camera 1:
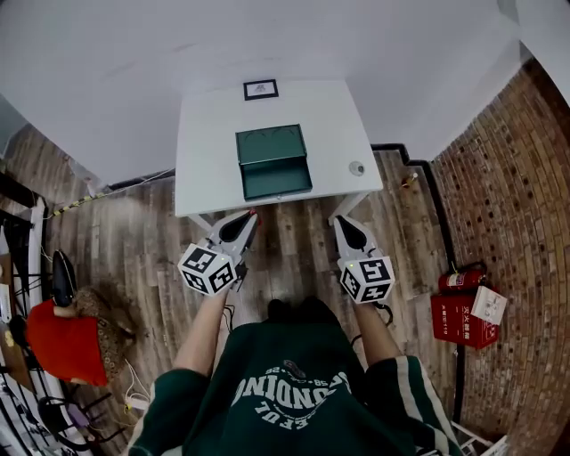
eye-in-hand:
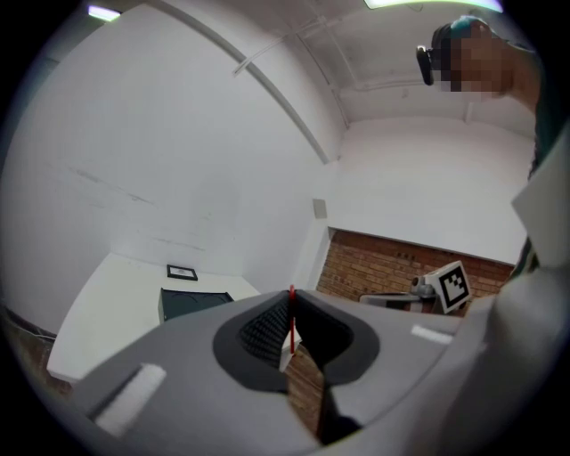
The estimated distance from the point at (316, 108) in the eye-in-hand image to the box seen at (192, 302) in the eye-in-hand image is 1700 millimetres.
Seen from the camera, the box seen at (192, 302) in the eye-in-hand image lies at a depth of 322 millimetres.
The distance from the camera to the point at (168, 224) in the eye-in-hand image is 521 millimetres.
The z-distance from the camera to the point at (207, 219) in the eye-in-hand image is 664 millimetres.
